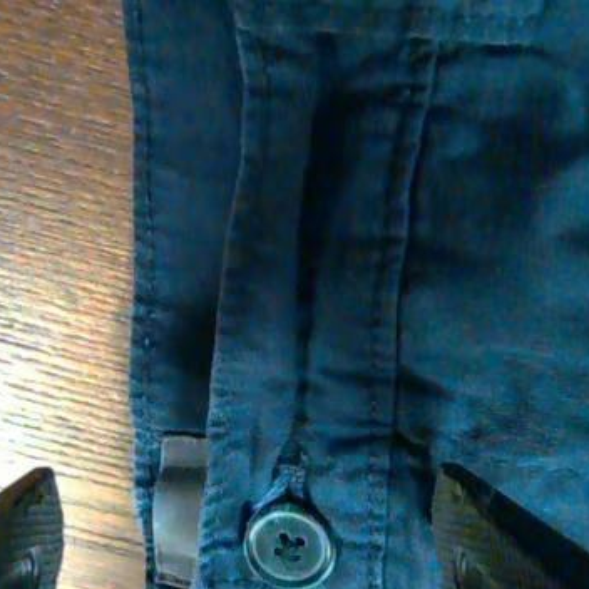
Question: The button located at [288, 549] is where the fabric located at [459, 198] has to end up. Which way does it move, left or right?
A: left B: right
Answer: A

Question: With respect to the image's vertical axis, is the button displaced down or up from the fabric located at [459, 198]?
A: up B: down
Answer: B

